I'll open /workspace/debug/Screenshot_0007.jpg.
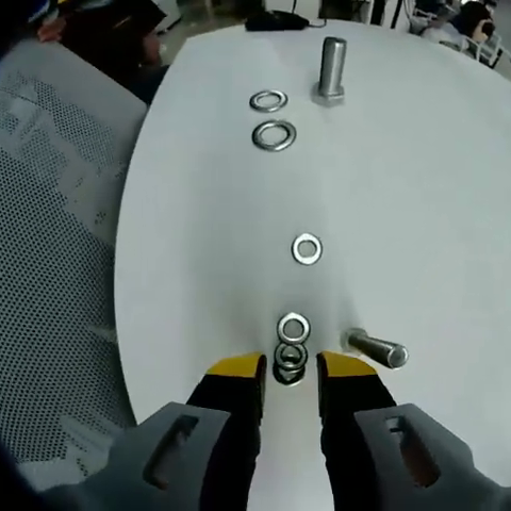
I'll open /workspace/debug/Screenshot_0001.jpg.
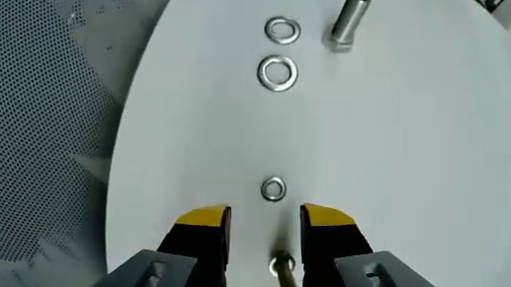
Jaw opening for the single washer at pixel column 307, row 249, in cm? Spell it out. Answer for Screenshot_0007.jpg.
Two centimetres.
